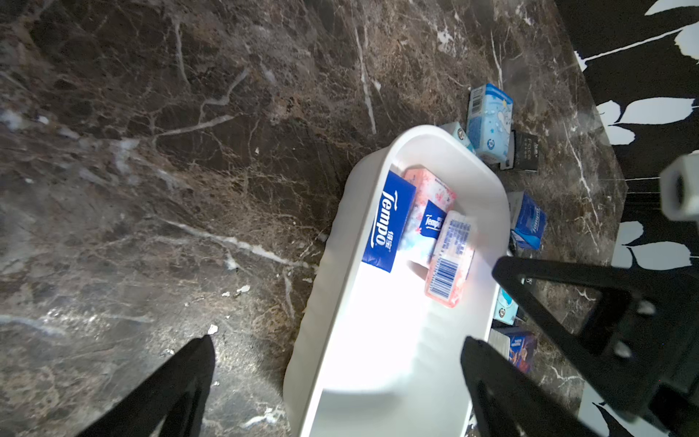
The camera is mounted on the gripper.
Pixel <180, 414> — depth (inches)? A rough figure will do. 3 inches
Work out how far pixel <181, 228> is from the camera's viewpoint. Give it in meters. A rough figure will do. 0.15 meters
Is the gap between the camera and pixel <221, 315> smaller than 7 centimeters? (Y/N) N
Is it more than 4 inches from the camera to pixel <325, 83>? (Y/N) Y
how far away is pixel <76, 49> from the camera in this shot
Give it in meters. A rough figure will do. 0.13 meters
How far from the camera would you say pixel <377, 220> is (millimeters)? 184 millimeters
